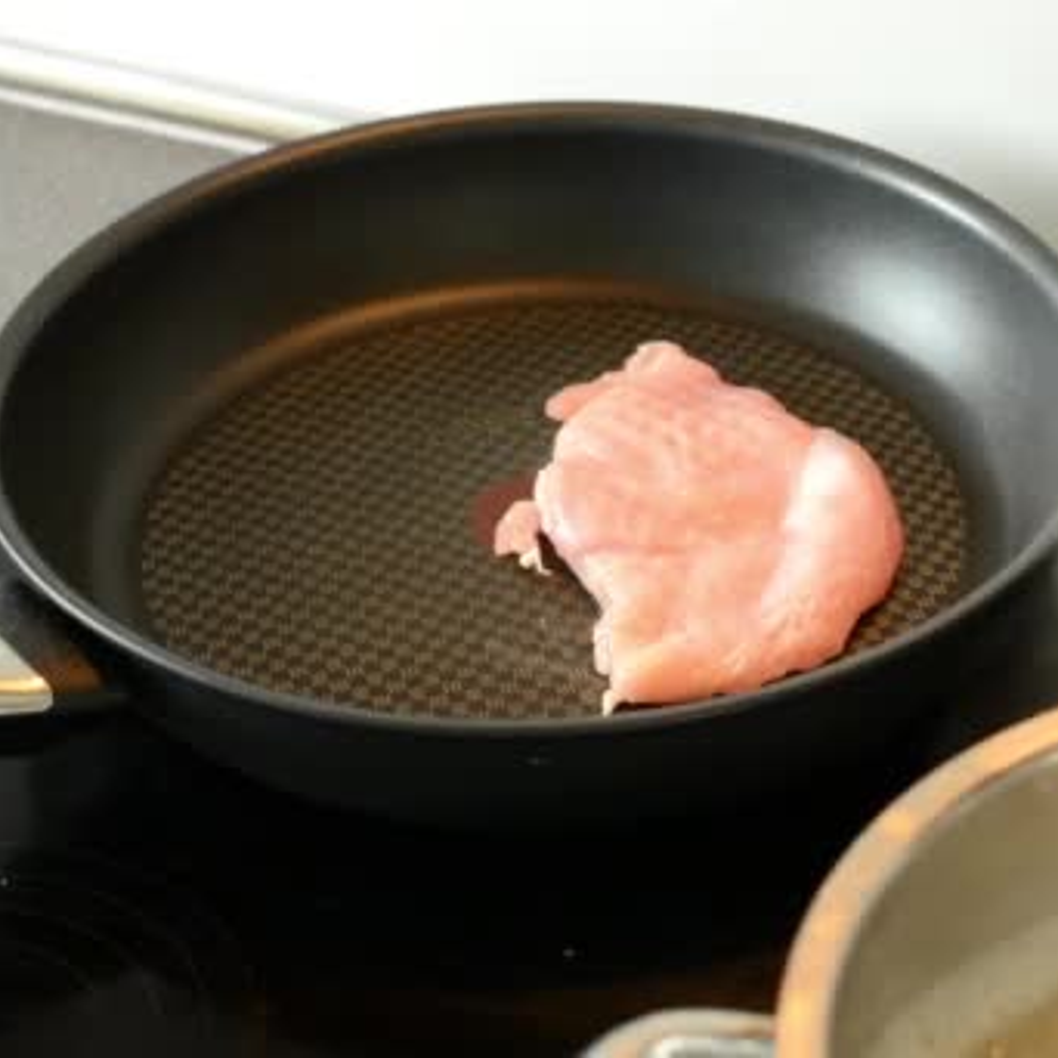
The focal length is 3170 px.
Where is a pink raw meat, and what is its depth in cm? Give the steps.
Position in the image: (706, 530)
Endpoints: (546, 412), (858, 614)
Size in the image = sqrt((858 - 546)^2 + (614 - 412)^2) = 372 px
True size: about 8.9 cm
Depth = focal length * true size / size in the image = 3170 * 8.9 / 372 = 75.8 cm
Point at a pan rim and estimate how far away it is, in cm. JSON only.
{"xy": [471, 122], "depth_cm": 83.2}
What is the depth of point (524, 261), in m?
0.849
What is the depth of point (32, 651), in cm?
67.8
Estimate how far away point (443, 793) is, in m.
0.662
